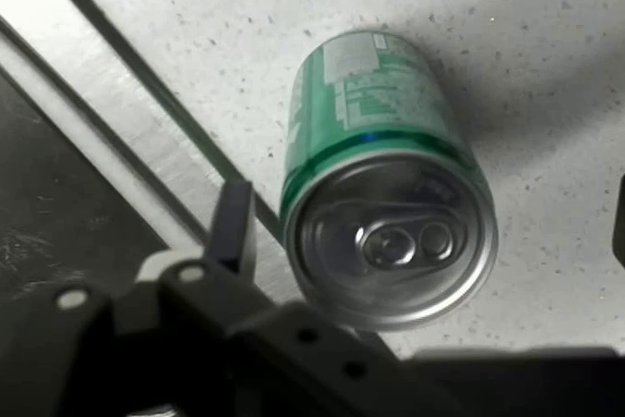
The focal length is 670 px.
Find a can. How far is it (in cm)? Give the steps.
Location: (387, 211)
Endpoints: (279, 215), (469, 147)
Apparent size = √((469 − 279)² + (215 − 147)²) = 202 px
True size ≈ 5.2 cm
Distance = focal length × true size ÷ apparent size = 670 × 5.2 ÷ 202 = 17.2 cm
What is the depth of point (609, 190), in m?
0.280
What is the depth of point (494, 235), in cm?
17.1
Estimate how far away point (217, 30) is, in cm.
25.6
